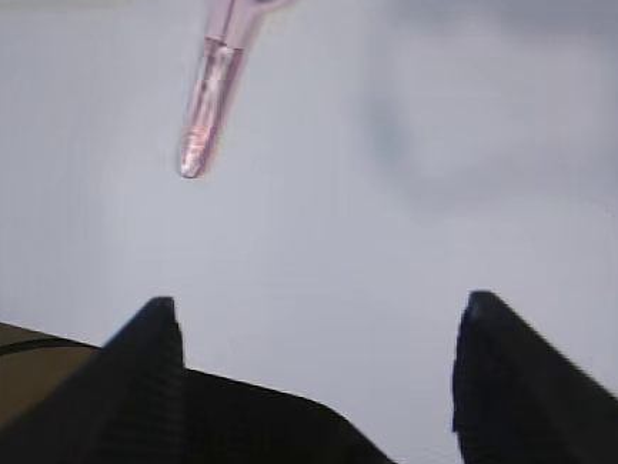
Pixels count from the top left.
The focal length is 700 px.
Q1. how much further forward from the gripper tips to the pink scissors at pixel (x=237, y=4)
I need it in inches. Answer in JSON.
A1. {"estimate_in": 8.8}

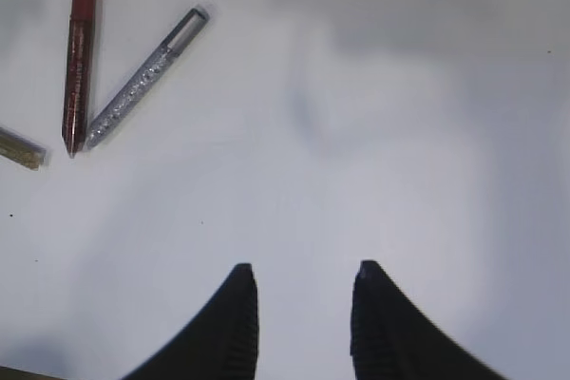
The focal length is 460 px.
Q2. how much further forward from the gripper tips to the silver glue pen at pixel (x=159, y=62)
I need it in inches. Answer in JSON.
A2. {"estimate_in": 8.7}

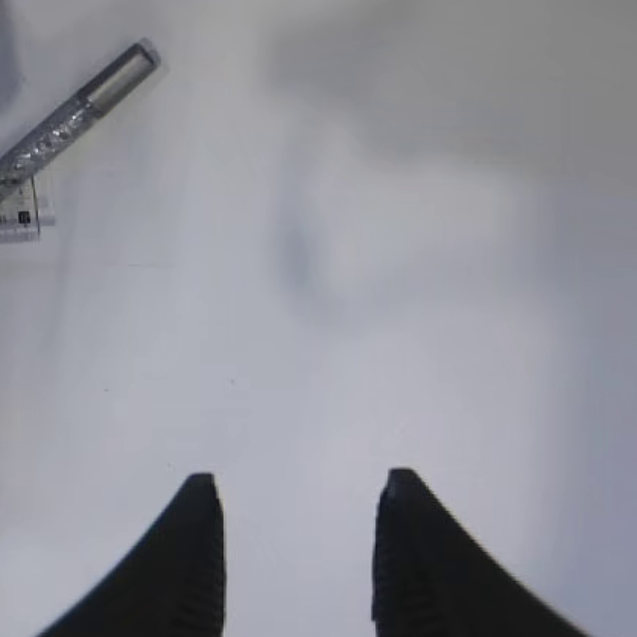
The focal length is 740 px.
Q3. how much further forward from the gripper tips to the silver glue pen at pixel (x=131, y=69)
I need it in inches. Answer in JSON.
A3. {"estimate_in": 8.9}

